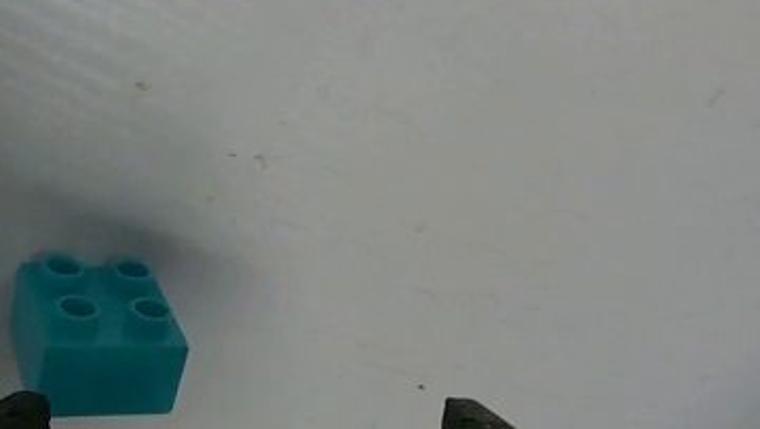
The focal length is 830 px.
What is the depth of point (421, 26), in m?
0.189
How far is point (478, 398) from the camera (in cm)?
28.2
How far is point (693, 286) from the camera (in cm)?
29.3
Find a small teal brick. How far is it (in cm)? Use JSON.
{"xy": [98, 337], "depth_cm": 17.1}
